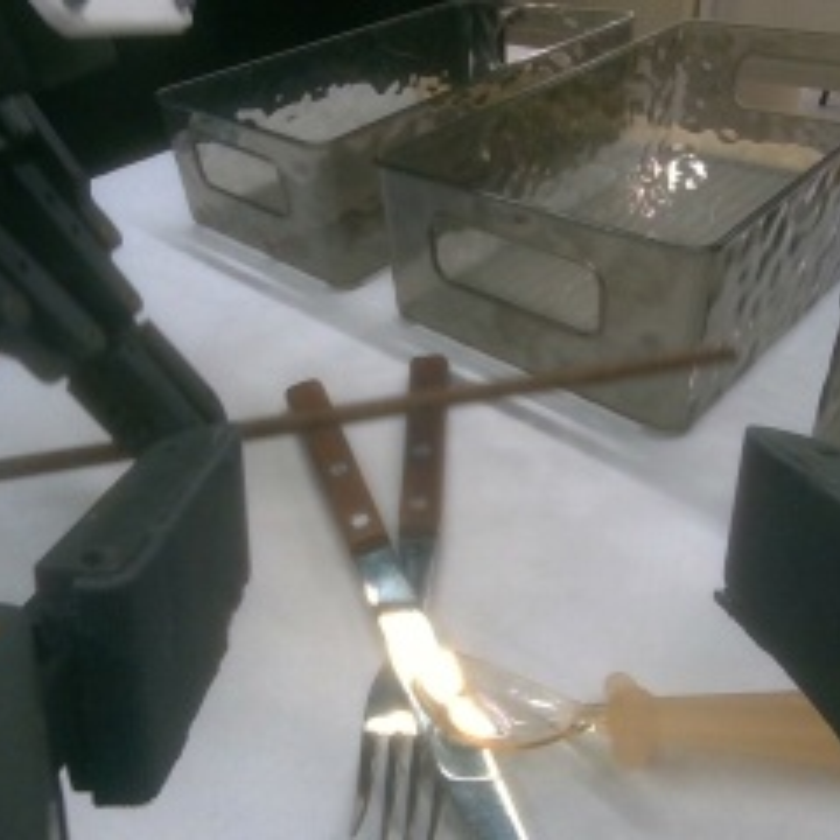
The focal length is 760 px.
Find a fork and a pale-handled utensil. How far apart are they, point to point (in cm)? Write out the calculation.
Fork: at (390, 726), depth: about 20.0 cm
Pale-handled utensil: at (488, 708), depth: about 20.2 cm
Difference in the image plane: about 2.6 cm
Depth difference = 20.2 - 20.0 = 0.2 cm
Distance = sqrt(difference in the image plane^2 + depth difference^2) = sqrt(2.6^2 + 0.2^2) = 2.6 cm
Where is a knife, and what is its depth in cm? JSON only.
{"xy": [474, 782], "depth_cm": 18.8}
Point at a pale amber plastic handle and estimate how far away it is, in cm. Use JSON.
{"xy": [747, 726], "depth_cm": 18.1}
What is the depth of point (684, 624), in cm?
21.9
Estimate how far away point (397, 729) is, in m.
0.199
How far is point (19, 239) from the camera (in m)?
0.207
